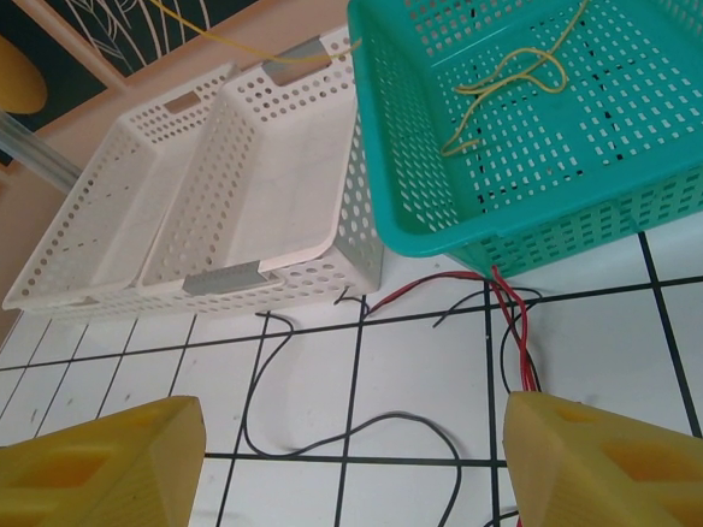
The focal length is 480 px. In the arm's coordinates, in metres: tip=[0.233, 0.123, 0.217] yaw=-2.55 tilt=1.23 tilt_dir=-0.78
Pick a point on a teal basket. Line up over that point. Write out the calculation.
Teal basket: at (367, 130)
Going straight down, the gripper lands: below the image
Error right in the image ≈ -0.040 m
Error up in the image ≈ 0.241 m
Image right, in the arm's axes = (cos(yaw), sin(yaw)) = (cos(-2.55), sin(-2.55)) = (-0.830, -0.558)
Image up, in the arm's axes = (-sin(yaw), cos(yaw)) = (0.558, -0.830)
Move = error right × image right + error up × image up = -0.040 × (-0.830, -0.558) + 0.241 × (0.558, -0.830) = (0.168, -0.178) m
New position = tip + move = (0.233, 0.123) + (0.168, -0.178) = (0.401, -0.055) m
Length of the move = √(0.168² + (-0.178)²) = 0.245 m
Lined up already (within 0.02 m)? 0.245 ≥ 0.02, so no
